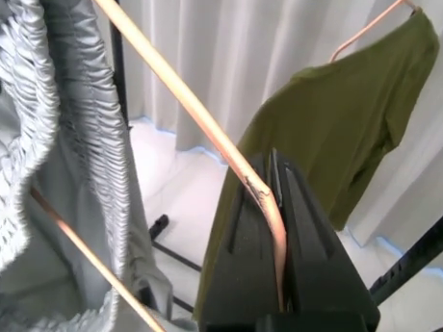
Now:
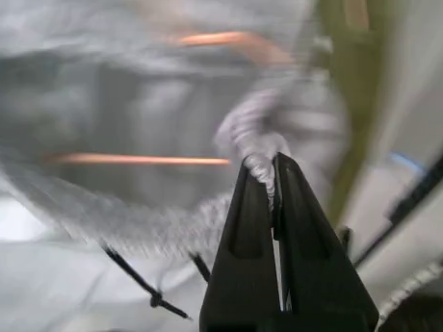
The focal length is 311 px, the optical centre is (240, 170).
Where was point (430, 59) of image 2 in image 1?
[421, 156]
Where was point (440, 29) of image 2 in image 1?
[431, 133]
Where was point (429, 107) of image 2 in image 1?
[416, 198]
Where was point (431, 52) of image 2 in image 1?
[422, 150]
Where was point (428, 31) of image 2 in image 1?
[420, 132]
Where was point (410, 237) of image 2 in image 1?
[386, 320]
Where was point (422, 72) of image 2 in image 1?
[412, 166]
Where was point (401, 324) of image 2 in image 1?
out of view
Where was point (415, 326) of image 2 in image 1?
out of view
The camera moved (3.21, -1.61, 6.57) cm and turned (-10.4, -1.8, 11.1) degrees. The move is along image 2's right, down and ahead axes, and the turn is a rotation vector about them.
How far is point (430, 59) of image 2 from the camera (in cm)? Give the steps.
Same point in image 1: (421, 156)
Lens distortion: too large to triangulate
Estimated depth ≈ 93.7 cm
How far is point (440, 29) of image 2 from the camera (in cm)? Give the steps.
Same point in image 1: (431, 133)
Lens distortion: too large to triangulate
Estimated depth ≈ 87.2 cm
